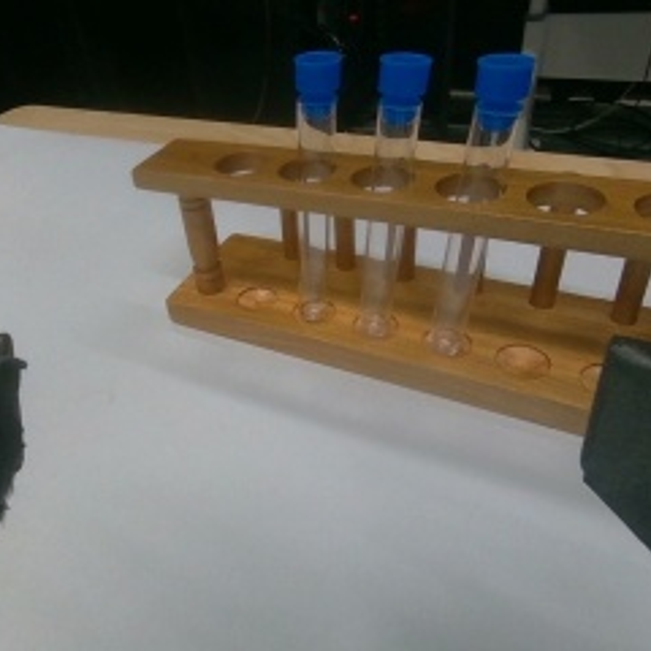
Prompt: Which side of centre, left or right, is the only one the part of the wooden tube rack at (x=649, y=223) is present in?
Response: Right

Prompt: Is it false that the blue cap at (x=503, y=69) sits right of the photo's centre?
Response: No

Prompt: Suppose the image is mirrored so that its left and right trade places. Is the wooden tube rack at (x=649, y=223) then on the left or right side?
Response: Left

